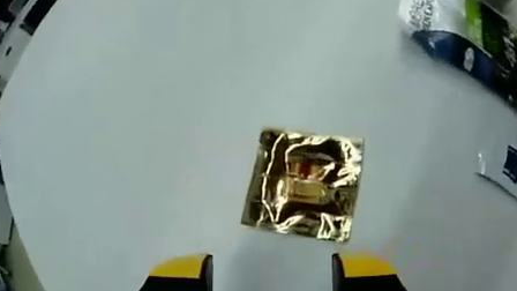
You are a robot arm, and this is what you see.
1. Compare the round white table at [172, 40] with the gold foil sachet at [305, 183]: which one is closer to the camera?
the gold foil sachet
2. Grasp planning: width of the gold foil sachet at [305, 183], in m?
0.063 m
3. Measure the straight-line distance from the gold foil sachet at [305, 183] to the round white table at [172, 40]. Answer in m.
0.177 m
